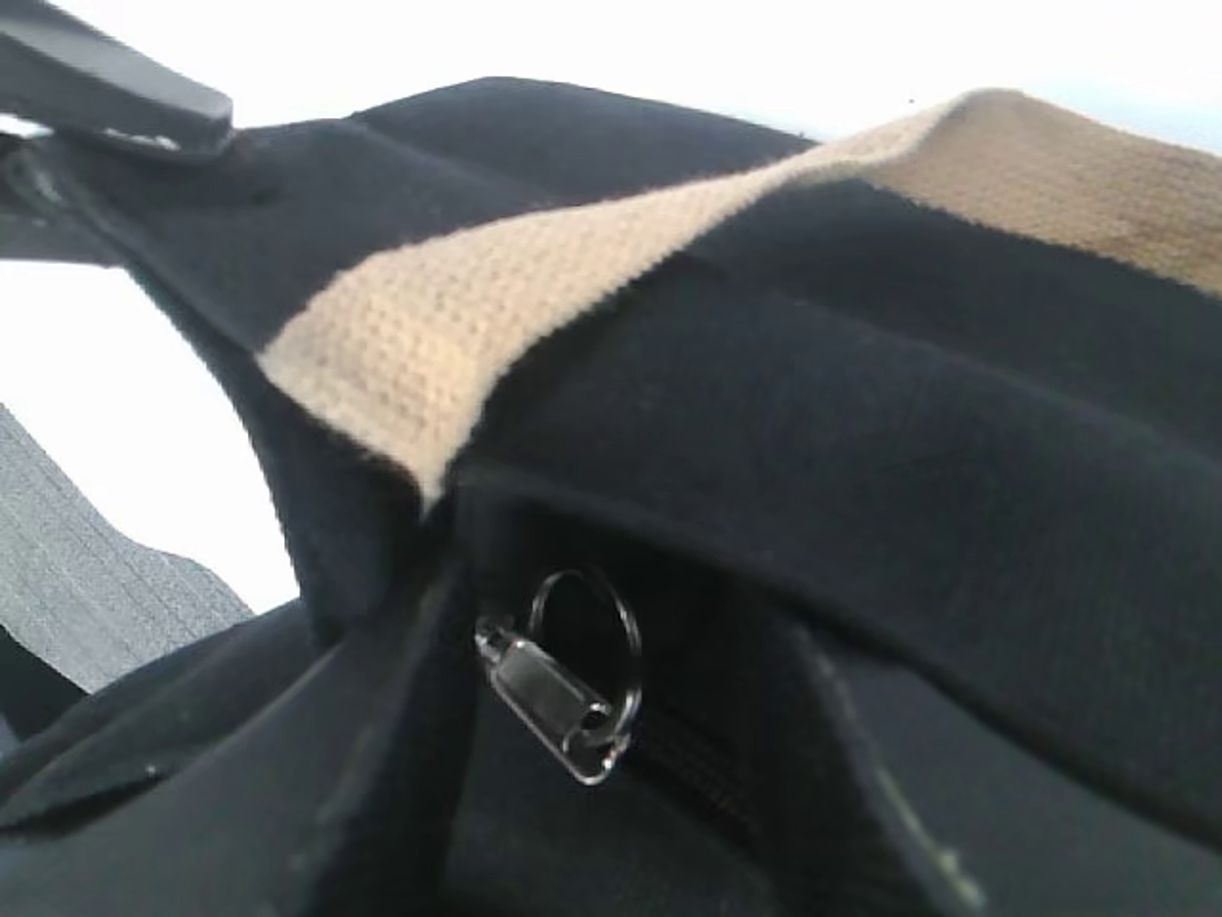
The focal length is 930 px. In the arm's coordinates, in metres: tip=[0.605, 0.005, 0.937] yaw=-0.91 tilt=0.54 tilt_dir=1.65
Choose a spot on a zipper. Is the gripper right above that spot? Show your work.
Zipper: pixel (575, 698)
Spot straight below the gripper: (606, 620)
Error right in the picture ≈ 0.001 m
Error up in the picture ≈ -0.005 m
Picture right, in the arm's axes = (cos(yaw), sin(yaw)) = (cos(-0.91), sin(-0.91)) = (0.614, -0.790)
Picture up, in the arm's axes = (-sin(yaw), cos(yaw)) = (0.790, 0.614)
Move = error right × picture right + error up × picture up = 0.001 × (0.614, -0.790) + (-0.005) × (0.790, 0.614) = (-0.003, -0.004) m
Goal = tip + move = (0.605, 0.005) + (-0.003, -0.004) = (0.602, 0.001) m
Length of the move = √((-0.003)² + (-0.004)²) = 0.005 m
Lined up (within 0.02 m)? 0.005 < 0.02, so yes
